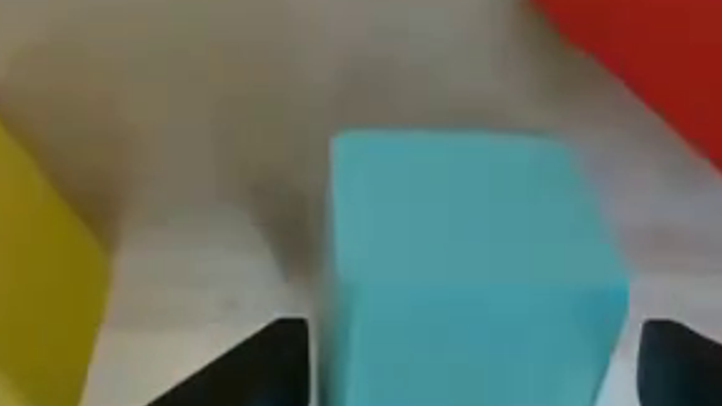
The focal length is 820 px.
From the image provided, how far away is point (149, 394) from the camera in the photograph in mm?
124

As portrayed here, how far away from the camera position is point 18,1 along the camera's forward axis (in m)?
0.088

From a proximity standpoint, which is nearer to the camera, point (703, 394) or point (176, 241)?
point (703, 394)

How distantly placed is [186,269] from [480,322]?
0.049 meters

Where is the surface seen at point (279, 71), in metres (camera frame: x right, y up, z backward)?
(-0.009, 0.015, -0.094)

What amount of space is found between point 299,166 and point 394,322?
0.032 m

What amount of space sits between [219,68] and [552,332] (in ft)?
0.155

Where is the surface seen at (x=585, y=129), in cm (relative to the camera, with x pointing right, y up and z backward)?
(2.8, 0.9, -9.9)

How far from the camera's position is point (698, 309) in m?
0.118

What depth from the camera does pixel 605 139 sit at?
0.328 ft

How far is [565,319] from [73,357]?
0.055 meters

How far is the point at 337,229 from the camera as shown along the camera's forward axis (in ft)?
0.266

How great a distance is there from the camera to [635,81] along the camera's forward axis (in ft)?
0.291

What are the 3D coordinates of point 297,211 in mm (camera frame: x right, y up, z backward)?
(-8, -1, -105)

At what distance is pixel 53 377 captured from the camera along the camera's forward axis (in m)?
0.088

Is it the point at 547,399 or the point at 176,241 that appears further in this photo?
the point at 176,241

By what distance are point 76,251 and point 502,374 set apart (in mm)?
55

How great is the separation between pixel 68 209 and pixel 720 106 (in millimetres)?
79

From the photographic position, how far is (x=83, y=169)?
10.1 centimetres

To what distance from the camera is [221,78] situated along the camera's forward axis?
9.4cm
